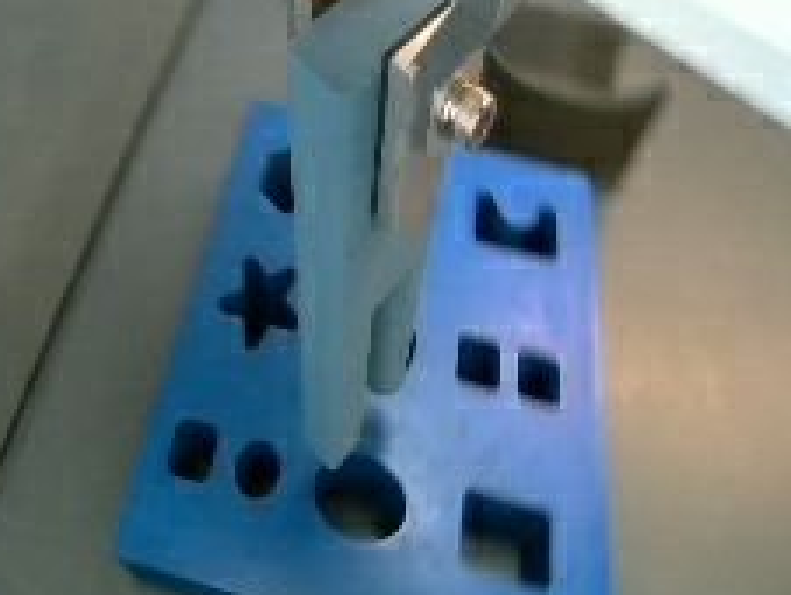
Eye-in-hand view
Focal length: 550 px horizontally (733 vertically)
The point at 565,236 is 4.9 centimeters above the table.
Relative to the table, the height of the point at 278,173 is 3.6 centimeters.
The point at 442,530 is 4.9 centimeters above the table.
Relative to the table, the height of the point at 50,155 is 4.0 centimeters.
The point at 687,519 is 0.0 centimeters above the table.
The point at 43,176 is 3.8 centimeters above the table.
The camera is 31.5 centimeters above the table.
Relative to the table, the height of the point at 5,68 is 7.4 centimeters.
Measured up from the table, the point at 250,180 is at 4.9 centimeters.
